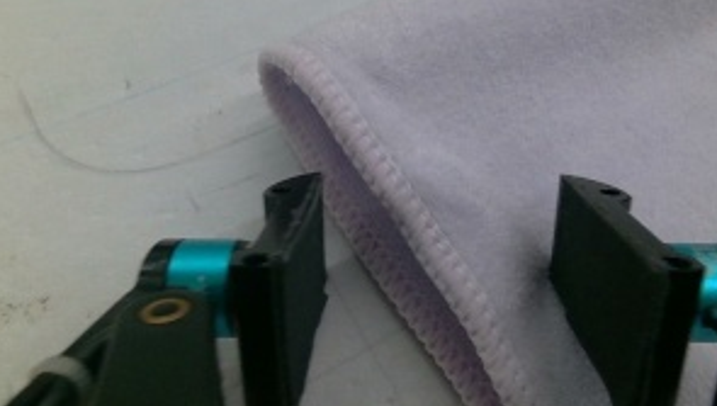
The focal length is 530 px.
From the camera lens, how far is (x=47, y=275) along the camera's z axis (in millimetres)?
108

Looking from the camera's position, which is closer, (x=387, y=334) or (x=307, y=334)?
(x=307, y=334)

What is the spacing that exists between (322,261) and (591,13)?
0.093 meters

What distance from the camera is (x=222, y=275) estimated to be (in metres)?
0.076

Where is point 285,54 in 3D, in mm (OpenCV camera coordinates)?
(-13, -27, 97)

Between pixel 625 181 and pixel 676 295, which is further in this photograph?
pixel 625 181

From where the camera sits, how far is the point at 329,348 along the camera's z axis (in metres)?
0.101

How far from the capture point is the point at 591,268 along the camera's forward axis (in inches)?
3.17

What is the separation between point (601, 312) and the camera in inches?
3.05

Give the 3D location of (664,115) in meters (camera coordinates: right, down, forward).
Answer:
(0.073, -0.021, 0.120)

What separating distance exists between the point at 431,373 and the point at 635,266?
0.147ft

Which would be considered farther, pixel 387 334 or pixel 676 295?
pixel 387 334

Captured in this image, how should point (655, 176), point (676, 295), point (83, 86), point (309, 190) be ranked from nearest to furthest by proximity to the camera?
point (676, 295) < point (309, 190) < point (655, 176) < point (83, 86)

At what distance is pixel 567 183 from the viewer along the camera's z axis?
0.089 m

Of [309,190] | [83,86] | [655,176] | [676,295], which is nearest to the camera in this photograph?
[676,295]

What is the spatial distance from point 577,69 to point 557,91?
1.0 centimetres

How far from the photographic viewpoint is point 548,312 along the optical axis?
0.292 feet

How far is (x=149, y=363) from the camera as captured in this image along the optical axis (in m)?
0.059

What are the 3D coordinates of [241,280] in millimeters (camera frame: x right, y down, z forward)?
(-15, 10, 70)

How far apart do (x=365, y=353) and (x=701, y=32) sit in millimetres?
126

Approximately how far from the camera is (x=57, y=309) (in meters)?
0.104

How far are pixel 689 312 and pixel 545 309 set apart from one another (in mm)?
26
